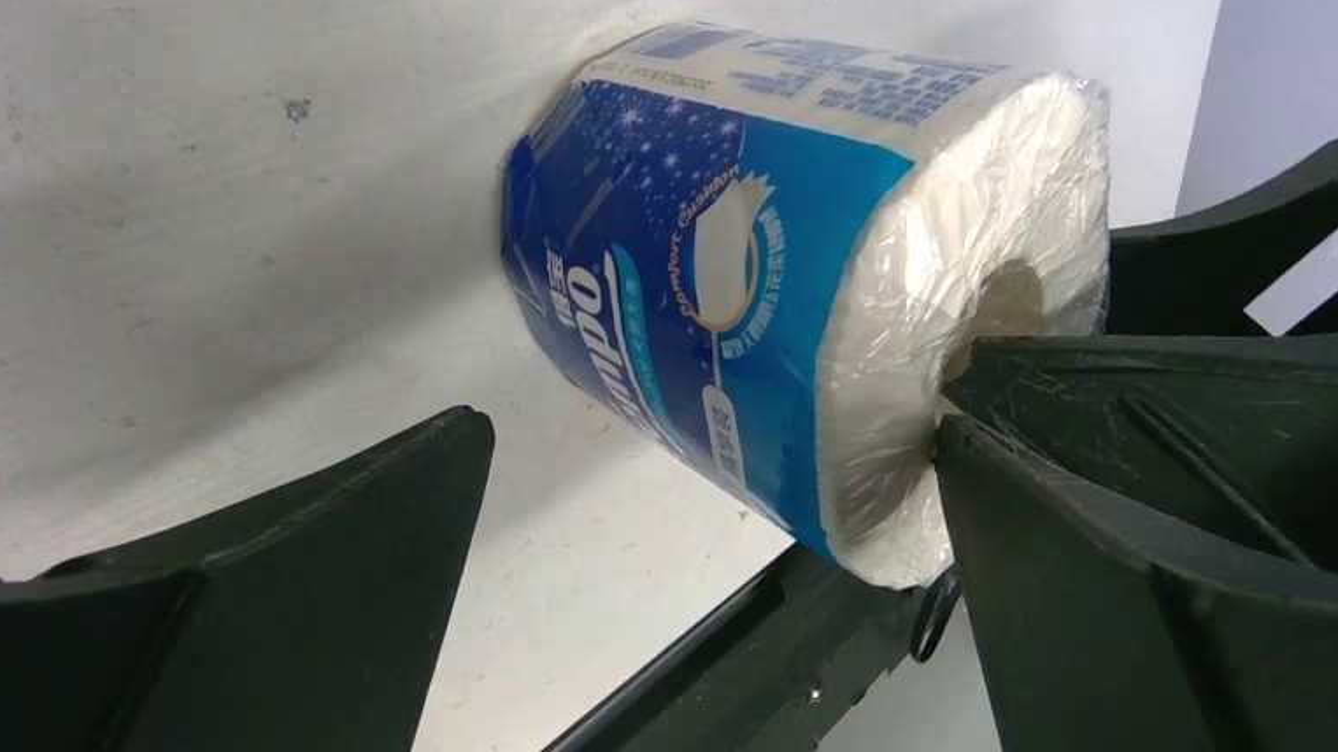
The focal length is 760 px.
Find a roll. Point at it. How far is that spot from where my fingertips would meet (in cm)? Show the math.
Where the fingertips would meet: at (707, 427), depth ~ 14.9 cm
Roll: at (802, 209), depth ~ 12.1 cm
Ahead = object depth - fingertip depth = 12.1 - 14.9 = -2.8 cm
Right of the fingertips ~ 1.6 cm
Down from the fingertips ~ -3.8 cm
Total distance = sqrt(ahead**2 + right**2 + down**2) = sqrt((-2.8)**2 + 1.6**2 + (-3.8)**2) = 5.0 cm
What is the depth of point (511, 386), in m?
0.206
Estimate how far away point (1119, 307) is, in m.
0.211
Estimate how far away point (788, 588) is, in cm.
35.1
